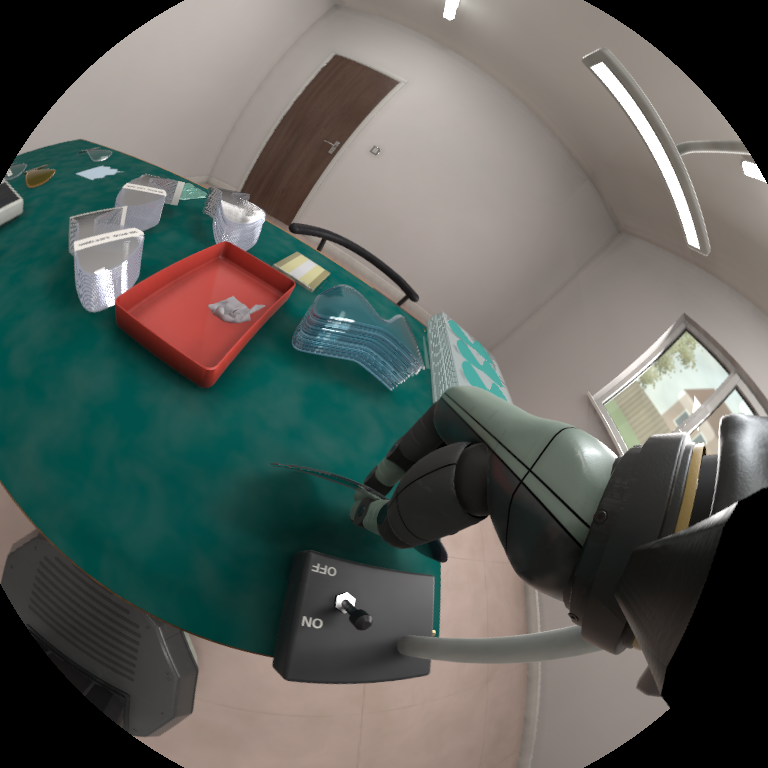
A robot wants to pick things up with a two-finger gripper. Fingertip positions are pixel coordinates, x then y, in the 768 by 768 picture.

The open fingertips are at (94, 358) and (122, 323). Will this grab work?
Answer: No

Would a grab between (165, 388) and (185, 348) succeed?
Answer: Yes

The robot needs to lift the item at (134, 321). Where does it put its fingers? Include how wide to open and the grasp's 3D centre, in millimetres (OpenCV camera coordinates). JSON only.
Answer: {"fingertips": [[142, 369], [162, 334]], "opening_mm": 46, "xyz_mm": [-201, -29, 163]}

